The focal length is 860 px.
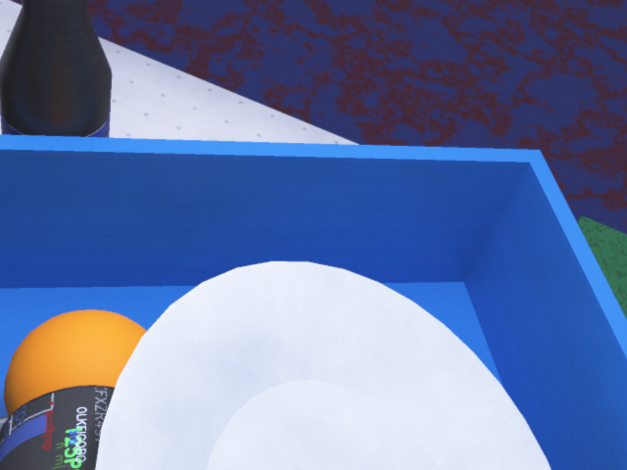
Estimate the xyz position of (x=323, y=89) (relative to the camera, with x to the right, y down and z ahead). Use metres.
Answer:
(0.026, -0.375, 2.211)

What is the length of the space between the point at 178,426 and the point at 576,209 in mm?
1911

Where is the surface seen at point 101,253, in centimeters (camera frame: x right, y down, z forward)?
(-12.8, 1.1, 51.2)

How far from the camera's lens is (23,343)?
401mm

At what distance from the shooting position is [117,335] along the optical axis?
0.40 m

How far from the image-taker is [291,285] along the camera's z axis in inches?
15.35

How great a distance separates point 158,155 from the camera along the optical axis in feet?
1.51

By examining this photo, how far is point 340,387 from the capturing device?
15.62 inches

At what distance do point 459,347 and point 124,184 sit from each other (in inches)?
7.92

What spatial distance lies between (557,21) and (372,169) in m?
2.39

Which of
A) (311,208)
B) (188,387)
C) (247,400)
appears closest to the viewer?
(188,387)

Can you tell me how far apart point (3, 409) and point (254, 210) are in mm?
180

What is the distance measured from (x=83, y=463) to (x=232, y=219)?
0.22 m

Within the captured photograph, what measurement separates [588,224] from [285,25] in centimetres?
185.6

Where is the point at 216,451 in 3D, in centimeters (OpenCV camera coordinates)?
(-3.9, 8.7, 34.1)

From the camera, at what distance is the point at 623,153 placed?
229.9 cm

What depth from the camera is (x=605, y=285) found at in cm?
46.5

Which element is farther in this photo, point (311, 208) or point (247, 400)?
point (311, 208)

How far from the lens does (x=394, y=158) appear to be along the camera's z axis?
19.61 inches

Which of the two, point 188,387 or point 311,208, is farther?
point 311,208

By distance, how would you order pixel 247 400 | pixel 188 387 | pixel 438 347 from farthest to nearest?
pixel 438 347
pixel 247 400
pixel 188 387

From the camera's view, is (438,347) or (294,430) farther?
(438,347)

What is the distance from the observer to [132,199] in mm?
483
